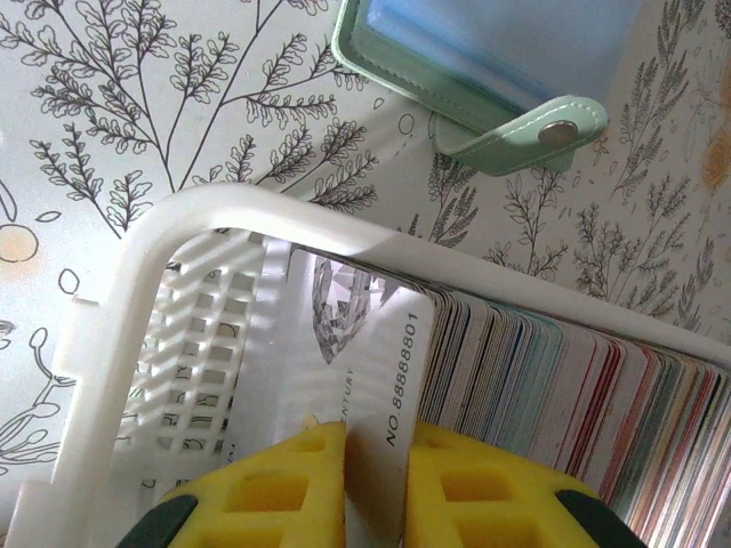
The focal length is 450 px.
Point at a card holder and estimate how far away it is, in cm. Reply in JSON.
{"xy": [473, 111], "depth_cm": 14.4}
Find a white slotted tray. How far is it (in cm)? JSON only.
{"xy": [89, 501], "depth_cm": 8.3}
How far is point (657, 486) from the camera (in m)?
0.163
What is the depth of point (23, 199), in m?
0.101
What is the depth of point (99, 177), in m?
0.107
